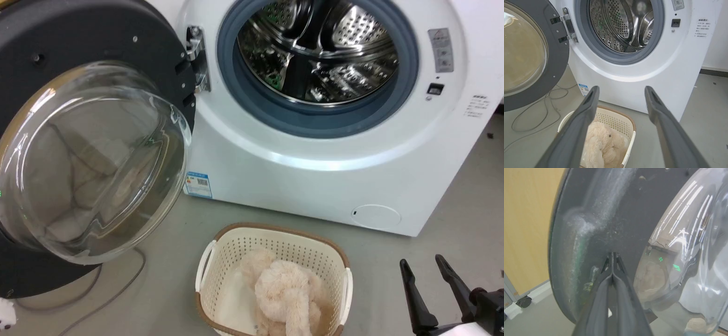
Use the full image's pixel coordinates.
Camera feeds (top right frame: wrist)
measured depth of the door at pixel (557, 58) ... 19.2 inches
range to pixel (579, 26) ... 18.9 inches
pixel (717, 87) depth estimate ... 28.9 inches
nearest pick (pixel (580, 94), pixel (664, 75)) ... pixel (664, 75)
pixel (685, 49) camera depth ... 13.4 inches
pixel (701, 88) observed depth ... 29.7 inches
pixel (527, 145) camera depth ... 24.2 inches
